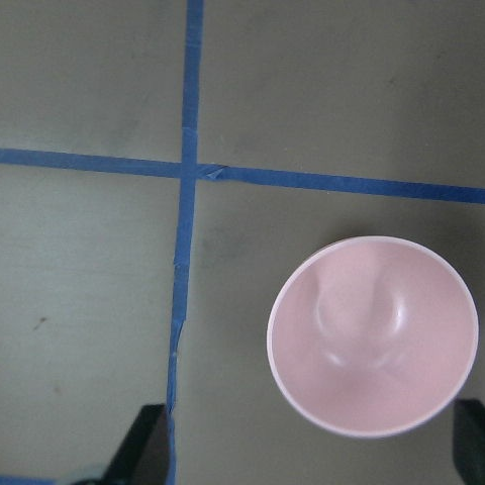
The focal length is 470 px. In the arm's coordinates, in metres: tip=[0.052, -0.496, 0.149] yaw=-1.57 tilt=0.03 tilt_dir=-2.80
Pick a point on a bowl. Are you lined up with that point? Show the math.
Bowl: at (373, 330)
Where the gripper would land: (290, 305)
Error right in the picture ≈ 0.056 m
Error up in the picture ≈ -0.025 m
Picture right, in the arm's axes = (cos(yaw), sin(yaw)) = (cos(-1.57), sin(-1.57)) = (0.001, -1.000)
Picture up, in the arm's axes = (-sin(yaw), cos(yaw)) = (1.000, 0.001)
Move = error right * picture right + error up * picture up = 0.056 * (0.001, -1.000) + (-0.025) * (1.000, 0.001) = (-0.025, -0.056) m
New position = tip + move = (0.052, -0.496) + (-0.025, -0.056) = (0.027, -0.552) m
Distance to move = sqrt((-0.025)^2 + (-0.056)^2) = 0.061 m
Lined up (within 0.02 m)? 0.061 >= 0.02, so no
